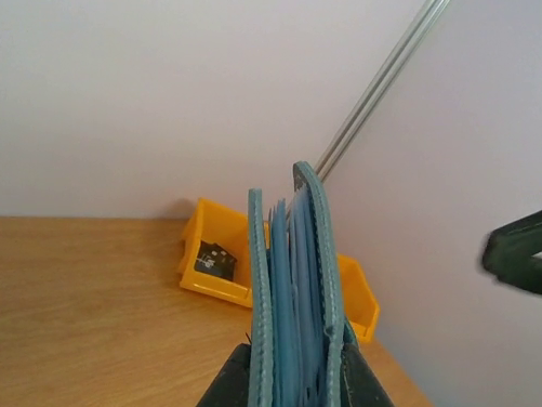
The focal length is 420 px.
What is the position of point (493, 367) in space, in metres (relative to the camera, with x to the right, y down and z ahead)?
(0.396, 0.291, 0.717)

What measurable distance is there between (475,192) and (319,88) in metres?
0.347

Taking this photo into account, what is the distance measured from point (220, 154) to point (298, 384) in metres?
0.709

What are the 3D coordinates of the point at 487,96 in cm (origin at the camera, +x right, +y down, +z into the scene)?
(39.2, -19.3, 74.9)

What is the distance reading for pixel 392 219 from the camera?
0.862 m

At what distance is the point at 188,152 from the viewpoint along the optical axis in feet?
2.356

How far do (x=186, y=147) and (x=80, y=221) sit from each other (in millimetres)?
200

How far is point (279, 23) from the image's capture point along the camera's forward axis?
0.655 meters

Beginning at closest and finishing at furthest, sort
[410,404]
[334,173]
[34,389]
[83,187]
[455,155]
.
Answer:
1. [34,389]
2. [83,187]
3. [410,404]
4. [455,155]
5. [334,173]

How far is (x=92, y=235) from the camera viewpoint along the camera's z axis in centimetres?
65.2

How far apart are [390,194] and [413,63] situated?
0.874 ft

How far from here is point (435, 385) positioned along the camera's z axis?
781 mm

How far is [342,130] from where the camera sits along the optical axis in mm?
924

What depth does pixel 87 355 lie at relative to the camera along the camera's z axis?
486mm

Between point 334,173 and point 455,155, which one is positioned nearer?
point 455,155

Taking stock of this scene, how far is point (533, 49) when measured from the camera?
70.1cm

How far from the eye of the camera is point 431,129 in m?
0.817

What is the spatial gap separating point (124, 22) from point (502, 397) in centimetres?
82.6

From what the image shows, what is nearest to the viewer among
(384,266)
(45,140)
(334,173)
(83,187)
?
(45,140)

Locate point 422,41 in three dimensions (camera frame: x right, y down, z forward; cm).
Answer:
(30.1, -32.1, 83.2)

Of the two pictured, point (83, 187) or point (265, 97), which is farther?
point (265, 97)

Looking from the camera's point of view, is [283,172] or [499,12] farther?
[283,172]

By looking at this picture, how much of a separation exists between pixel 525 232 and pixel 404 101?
0.789m
